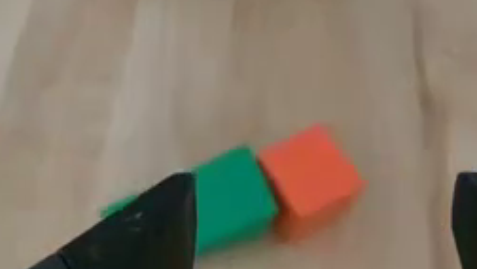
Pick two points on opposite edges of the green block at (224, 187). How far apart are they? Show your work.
Actual size ≈ 3.2 cm
Endpoints: (215, 158), (241, 241)
Apparent size = √((241 - 215)² + (241 - 158)²) = 87 px
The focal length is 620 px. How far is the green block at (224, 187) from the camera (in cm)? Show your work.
Distance = focal length · actual size / apparent size = 620 · 3.2 / 87 = 22.8 cm
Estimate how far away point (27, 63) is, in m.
0.27
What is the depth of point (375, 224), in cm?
25.4
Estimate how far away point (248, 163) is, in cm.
23.1
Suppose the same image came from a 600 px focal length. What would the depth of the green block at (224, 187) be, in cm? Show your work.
Distance = focal length · actual size / apparent size = 600 · 3.2 / 87 = 22.1 cm
